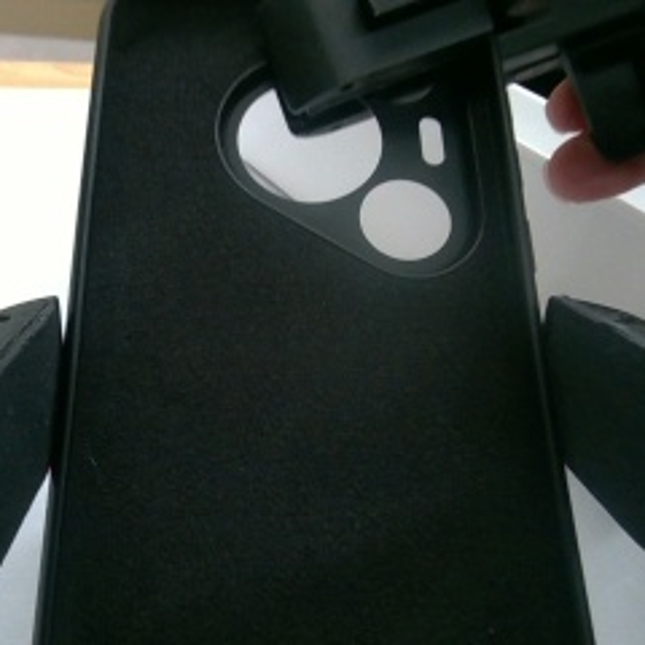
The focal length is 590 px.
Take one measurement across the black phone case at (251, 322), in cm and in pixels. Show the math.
Physical size: about 7.2 cm
Endpoints: (71, 322), (536, 322)
Apparent size = 536 - 71 = 465 px
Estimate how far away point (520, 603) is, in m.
0.08
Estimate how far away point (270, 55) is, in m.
0.10
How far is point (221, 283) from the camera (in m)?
0.09
